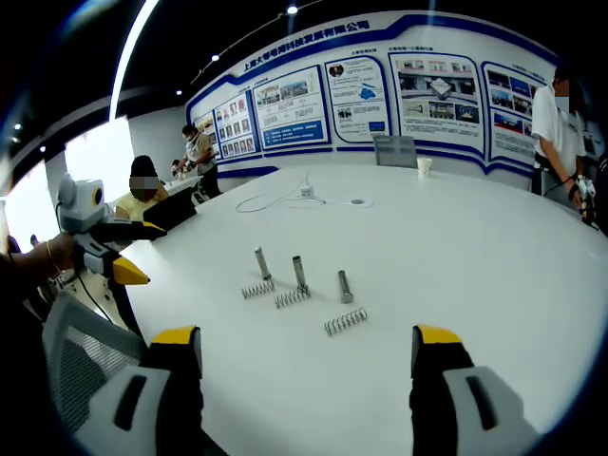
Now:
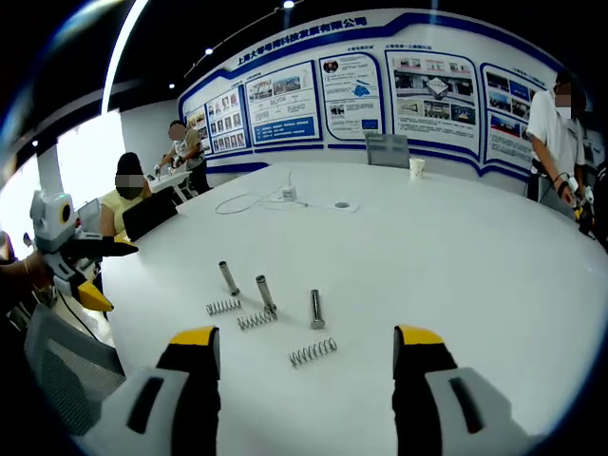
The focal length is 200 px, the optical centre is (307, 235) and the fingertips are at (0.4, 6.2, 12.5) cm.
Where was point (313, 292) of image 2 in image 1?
[340, 272]
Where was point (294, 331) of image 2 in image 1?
[326, 305]
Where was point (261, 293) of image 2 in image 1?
[296, 273]
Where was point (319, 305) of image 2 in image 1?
[347, 283]
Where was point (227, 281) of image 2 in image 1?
[261, 267]
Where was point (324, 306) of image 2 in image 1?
[351, 284]
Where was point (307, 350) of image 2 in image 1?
[340, 319]
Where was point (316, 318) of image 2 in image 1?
[346, 293]
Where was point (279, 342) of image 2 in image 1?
[313, 316]
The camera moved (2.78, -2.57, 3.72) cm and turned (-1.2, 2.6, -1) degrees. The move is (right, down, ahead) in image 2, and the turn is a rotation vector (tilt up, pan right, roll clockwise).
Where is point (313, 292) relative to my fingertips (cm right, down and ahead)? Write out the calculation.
In image 1: (340, 272)
Lens distortion: small
Without the rotation = (340, 272) rotated by (1.2, -2.6, 1) degrees = (330, 268)
Shift in y = 268 - 292 = -24 px
Pixels from centre = 268 - 235 = 33 px
Depth = (focal length × move down - pixels from centre × move ahead) / shift = (200 × (-2.57) - 33 × 3.72) / (-24) = (-514 - 122.76) / (-24) = -636.76 / (-24) = 26.5 cm
Right of the camera ≈ 0.8 cm
Down from the camera ≈ 7.8 cm
From the fingertips = (right, down, depth) - fingertips = (0.8, 7.8, 26.5) - (0.4, 6.2, 12.5) = (0.4, 1.6, 14.0) cm
Between the fingers? no
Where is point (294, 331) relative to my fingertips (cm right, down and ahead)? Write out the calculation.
In image 1: (326, 305)
Lens distortion: too large to triangulate
Depth by eye ≈ 22.2 cm
Right of the camera ≈ -1.5 cm
Down from the camera ≈ 11.6 cm
From the fingertips = (right, down, depth) - fingertips = (-1.5, 11.6, 22.2) - (0.4, 6.2, 12.5) = (-1.9, 5.4, 9.7) cm
Between the fingers? no
